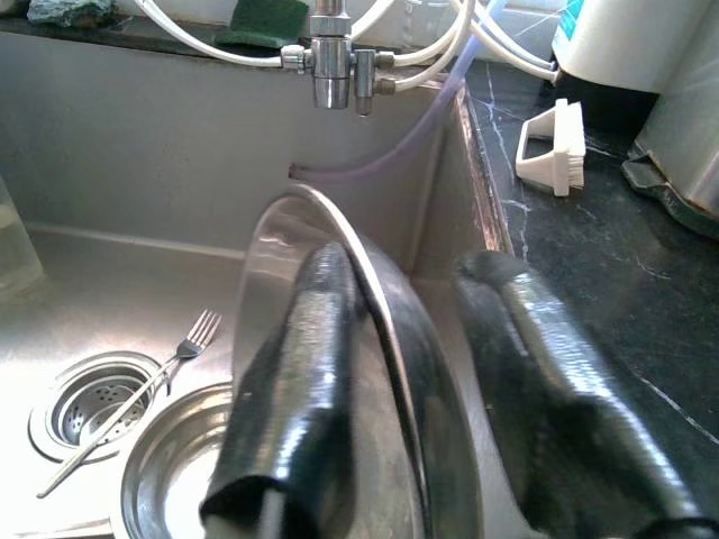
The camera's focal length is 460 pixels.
Operator: distance from camera to the spot at pixel (119,370)? Reply in plain English.
Robot: The depth is 16.6 inches.
Operator: Can you tell how far the spot at pixel (538,355) is from the camera? Reply in plain English.
Robot: Depth: 2.4 inches.
Operator: Compared with the bowl near (181,494), is the spot at pixel (17,102) closer to the camera?
Robot: Nope.
